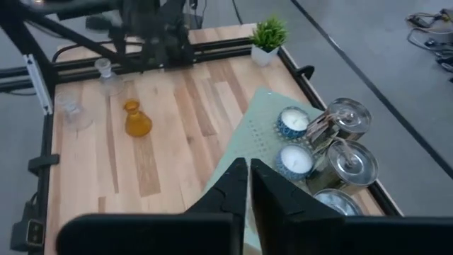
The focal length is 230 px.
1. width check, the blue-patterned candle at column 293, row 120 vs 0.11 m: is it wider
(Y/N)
N
